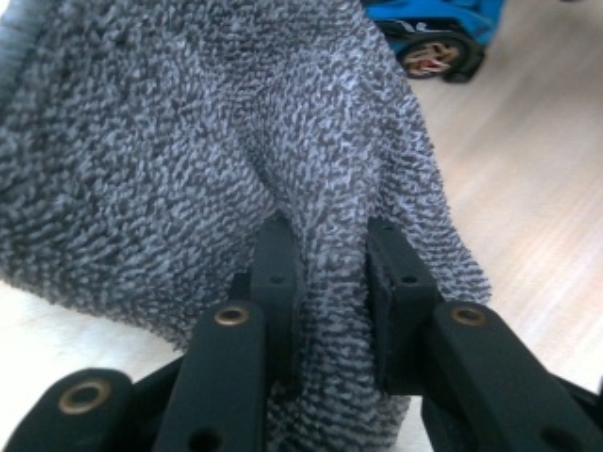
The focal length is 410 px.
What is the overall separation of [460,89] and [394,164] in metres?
0.073

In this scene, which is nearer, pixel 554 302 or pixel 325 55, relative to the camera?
pixel 325 55

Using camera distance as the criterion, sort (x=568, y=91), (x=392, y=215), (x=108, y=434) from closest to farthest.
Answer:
(x=108, y=434), (x=392, y=215), (x=568, y=91)

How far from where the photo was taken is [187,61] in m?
0.085

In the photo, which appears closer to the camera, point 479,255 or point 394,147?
point 394,147

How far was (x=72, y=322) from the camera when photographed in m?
0.107

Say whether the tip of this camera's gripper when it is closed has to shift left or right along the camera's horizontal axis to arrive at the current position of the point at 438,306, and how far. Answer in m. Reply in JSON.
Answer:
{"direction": "right", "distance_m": 0.019}

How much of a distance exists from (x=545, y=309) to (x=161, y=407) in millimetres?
126

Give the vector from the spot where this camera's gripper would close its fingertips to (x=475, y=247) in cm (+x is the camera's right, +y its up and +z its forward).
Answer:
(5.3, 0.0, 2.4)

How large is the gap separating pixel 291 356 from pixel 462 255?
0.049m

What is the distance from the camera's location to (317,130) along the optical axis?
0.300 ft

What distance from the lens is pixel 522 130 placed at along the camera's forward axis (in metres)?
0.155

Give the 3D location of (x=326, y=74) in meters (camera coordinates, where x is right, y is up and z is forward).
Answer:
(0.006, 0.035, 0.094)

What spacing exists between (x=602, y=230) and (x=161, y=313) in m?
0.153

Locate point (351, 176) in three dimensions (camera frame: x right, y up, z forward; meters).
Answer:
(0.011, 0.011, 0.090)

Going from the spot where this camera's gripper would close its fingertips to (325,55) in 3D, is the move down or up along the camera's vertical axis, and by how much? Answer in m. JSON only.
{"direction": "up", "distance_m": 0.047}

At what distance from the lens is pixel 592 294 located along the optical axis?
0.468ft

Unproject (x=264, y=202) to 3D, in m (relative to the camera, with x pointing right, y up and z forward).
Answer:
(-0.009, 0.005, 0.094)

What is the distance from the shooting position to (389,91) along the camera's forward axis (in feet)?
0.325

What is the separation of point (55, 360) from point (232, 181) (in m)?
0.068

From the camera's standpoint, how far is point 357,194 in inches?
3.56

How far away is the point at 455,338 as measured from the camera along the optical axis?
0.214 feet

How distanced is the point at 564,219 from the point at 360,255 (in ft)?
0.334

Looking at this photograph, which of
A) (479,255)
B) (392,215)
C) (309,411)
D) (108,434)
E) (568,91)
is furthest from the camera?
(568,91)

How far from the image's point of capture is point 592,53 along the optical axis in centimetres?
17.3

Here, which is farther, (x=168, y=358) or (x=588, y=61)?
(x=588, y=61)

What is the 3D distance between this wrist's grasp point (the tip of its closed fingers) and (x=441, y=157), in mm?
62
